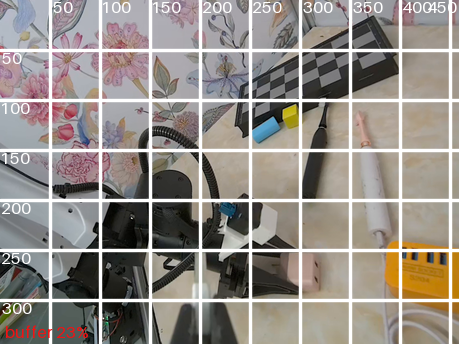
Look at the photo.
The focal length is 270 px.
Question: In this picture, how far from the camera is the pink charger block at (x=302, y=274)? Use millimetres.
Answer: ~342 mm

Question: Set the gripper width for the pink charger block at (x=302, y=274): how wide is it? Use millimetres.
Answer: ~47 mm

